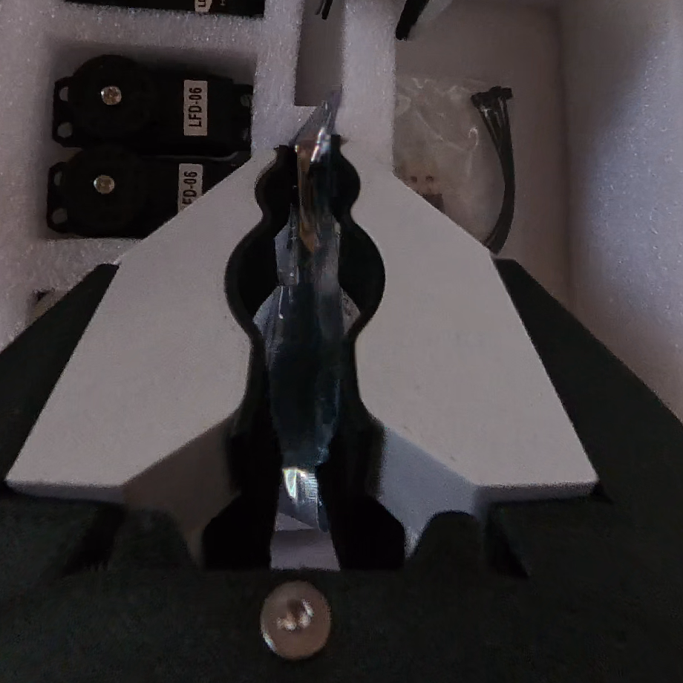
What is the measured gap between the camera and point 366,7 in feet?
0.475

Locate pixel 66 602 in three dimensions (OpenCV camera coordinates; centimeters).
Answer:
(-2.4, 2.1, 5.7)

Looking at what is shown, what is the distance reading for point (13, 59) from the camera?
12.3 centimetres

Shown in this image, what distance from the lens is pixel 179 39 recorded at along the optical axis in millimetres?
132

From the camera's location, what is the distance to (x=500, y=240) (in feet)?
0.706

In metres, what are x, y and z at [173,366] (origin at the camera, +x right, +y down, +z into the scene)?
(-0.022, 0.002, 0.080)

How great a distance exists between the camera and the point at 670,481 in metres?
0.071

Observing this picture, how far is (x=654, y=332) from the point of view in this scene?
184 mm

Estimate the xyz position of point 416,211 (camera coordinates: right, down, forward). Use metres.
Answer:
(0.013, -0.024, 0.105)

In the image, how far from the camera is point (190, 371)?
0.079 metres

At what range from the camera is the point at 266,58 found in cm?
13.9

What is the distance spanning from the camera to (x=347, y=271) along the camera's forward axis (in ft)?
0.355
